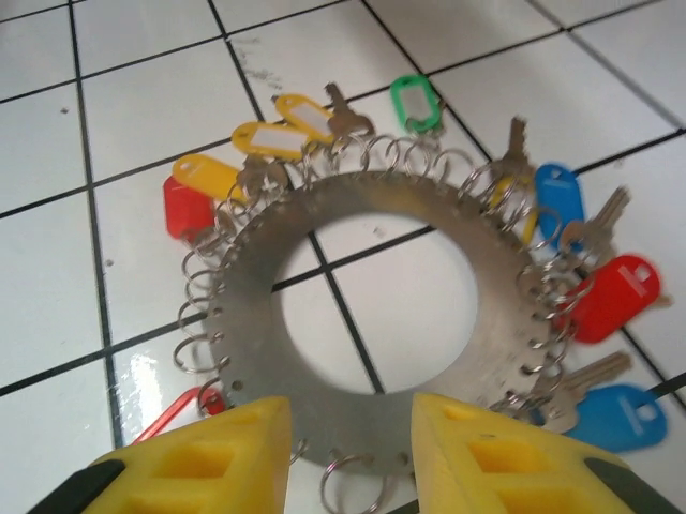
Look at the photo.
### With two side-by-side cameras at this spot, which would have the bigger pixel offset between views: the green key tag at pixel [415, 102] or the blue tag at pixel [623, 418]?
A) the green key tag
B) the blue tag
B

### If this photo were converted to a disparity image with closer points shown lighter, which would be darker, the green key tag at pixel [415, 102] or the blue tag at pixel [623, 418]?
A) the green key tag
B) the blue tag
A

### With x set to the red tag at pixel [189, 209]'s center column, would img[:, x:] contain the green key tag at pixel [415, 102]'s center?
A) no
B) yes
B

### To approach the blue tag at pixel [623, 418] from the side facing the green key tag at pixel [415, 102], do I come in from the right or left, in the camera view?
A) right
B) left
B

### Rotate this image 180 degrees: would the red tag at pixel [189, 209] then appear higher than the blue tag at pixel [623, 418]?
A) yes
B) no
B

### If only the left half of the picture were blacked out, would the blue tag at pixel [623, 418] be mostly blacked out too?
A) no
B) yes
A

